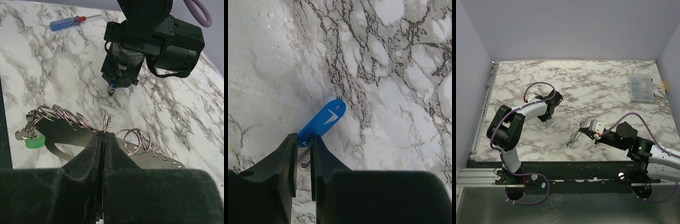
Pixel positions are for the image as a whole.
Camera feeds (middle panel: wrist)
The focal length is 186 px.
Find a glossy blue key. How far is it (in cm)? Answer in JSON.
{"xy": [323, 119], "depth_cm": 14.6}
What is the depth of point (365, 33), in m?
0.138
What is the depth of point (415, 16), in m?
0.137
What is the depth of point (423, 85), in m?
0.150
